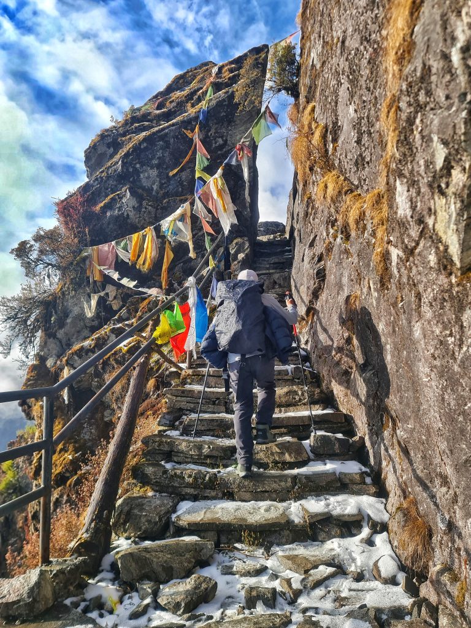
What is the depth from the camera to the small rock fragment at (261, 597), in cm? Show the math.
Opposite edges: (244, 598), (276, 598)
True size across the view ≈ 25.3 cm
Apparent size = 276 - 244 = 32 px
Focal length ≈ 340 px
Depth = focal length * true size / apparent size = 340 * 25.3 / 32 = 268.8 cm
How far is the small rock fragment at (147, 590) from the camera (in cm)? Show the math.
Opposite edges: (137, 588), (160, 588)
True size across the view ≈ 18.5 cm
Apparent size = 160 - 137 = 23 px
Depth = focal length * true size / apparent size = 340 * 18.5 / 23 = 273.5 cm
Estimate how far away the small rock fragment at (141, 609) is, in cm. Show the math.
Opposite edges: (129, 619), (152, 598)
True size across the view ≈ 24.3 cm
Apparent size = sqrt((152 - 129)^2 + (619 - 598)^2) = 31 px
Depth = focal length * true size / apparent size = 340 * 24.3 / 31 = 266.5 cm
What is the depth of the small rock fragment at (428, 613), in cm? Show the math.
Opposite edges: (423, 599), (437, 627)
True size across the view ≈ 22.5 cm
Apparent size = sqrt((437 - 423)^2 + (627 - 599)^2) = 31 px
Depth = focal length * true size / apparent size = 340 * 22.5 / 31 = 246.8 cm
